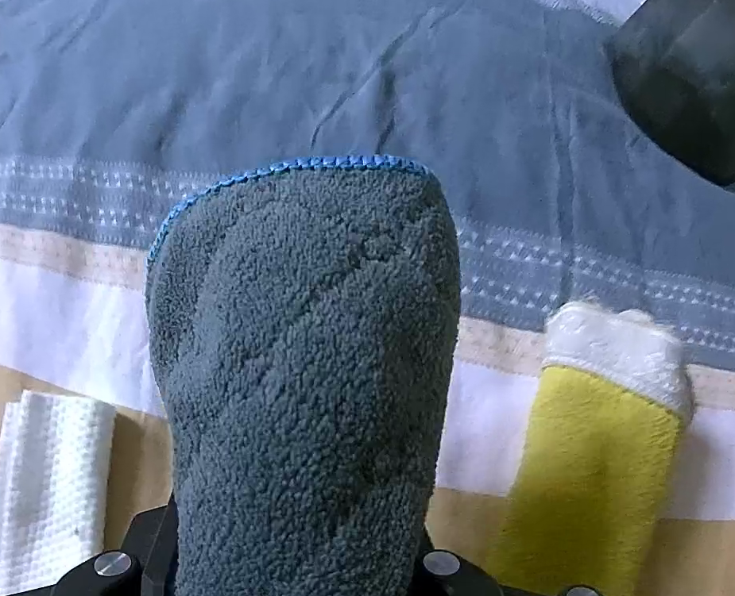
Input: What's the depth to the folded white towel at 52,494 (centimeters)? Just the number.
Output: 16.3
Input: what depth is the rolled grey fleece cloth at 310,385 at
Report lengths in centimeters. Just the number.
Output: 7.3
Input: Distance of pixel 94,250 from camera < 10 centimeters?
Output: no
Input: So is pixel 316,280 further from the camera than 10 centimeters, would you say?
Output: no
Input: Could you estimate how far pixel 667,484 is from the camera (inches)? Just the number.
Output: 6.2
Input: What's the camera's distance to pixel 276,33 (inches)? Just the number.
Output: 12.6
